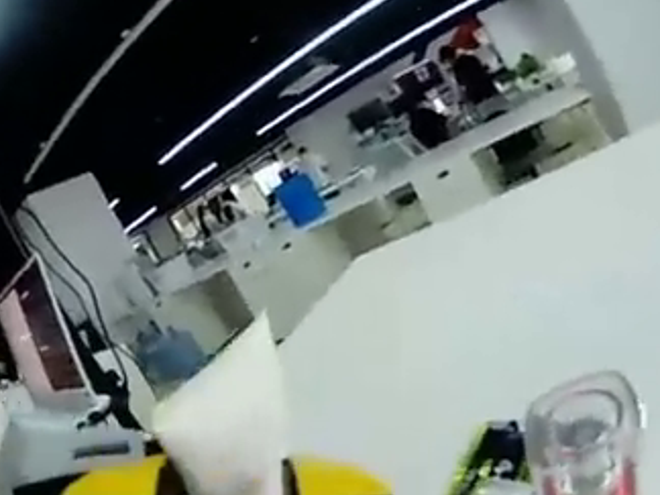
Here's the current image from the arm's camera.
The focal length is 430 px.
Which has more distance from the camera: the point at (508, 168) or the point at (292, 45)?
a: the point at (508, 168) b: the point at (292, 45)
Answer:
b: the point at (292, 45)
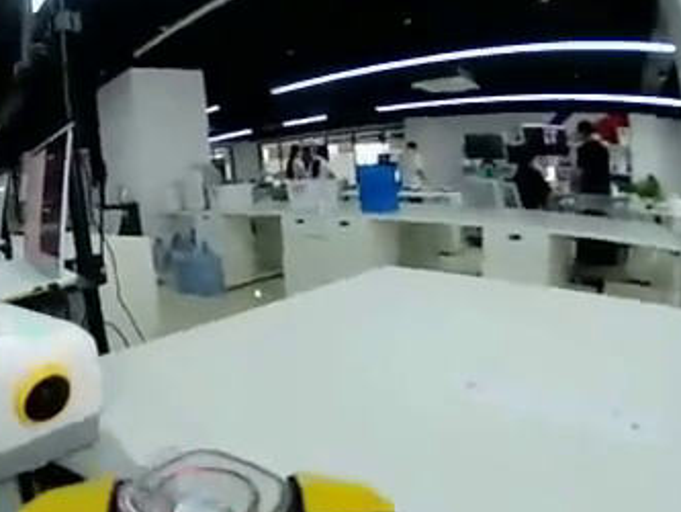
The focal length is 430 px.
Which has more distance from the camera: the point at (242, 220) or the point at (299, 197)?
a: the point at (242, 220) b: the point at (299, 197)
Answer:
a: the point at (242, 220)
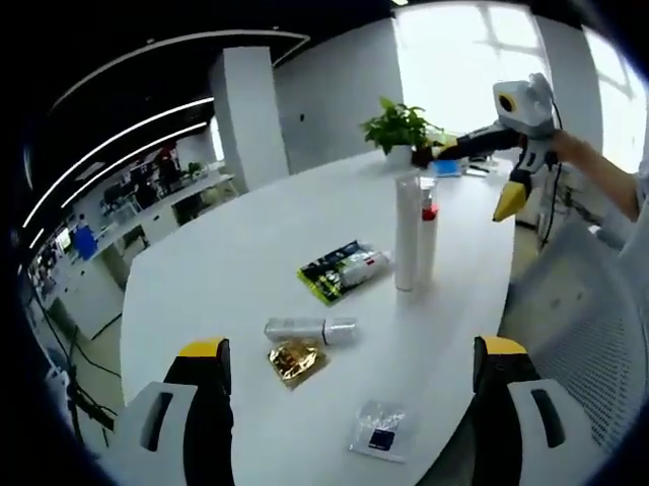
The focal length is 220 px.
Which has more distance from the camera: the point at (356, 388) or the point at (364, 146)?
a: the point at (364, 146) b: the point at (356, 388)
Answer:
a: the point at (364, 146)
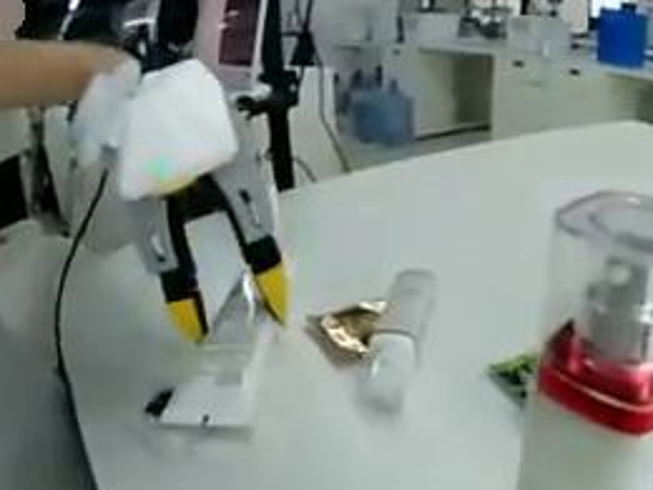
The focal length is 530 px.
Which has more distance from the camera: the point at (405, 81) or the point at (199, 380)?
a: the point at (405, 81) b: the point at (199, 380)
Answer:
a: the point at (405, 81)
